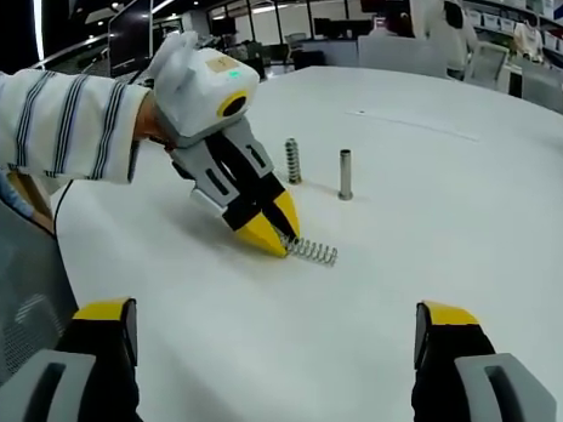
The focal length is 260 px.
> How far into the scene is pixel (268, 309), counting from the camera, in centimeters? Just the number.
19.5
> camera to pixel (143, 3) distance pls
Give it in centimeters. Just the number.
41.0
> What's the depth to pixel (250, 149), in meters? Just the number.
0.235
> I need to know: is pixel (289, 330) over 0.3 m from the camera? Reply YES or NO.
NO
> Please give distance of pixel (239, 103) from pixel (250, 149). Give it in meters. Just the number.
0.058
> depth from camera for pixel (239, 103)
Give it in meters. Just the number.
0.183
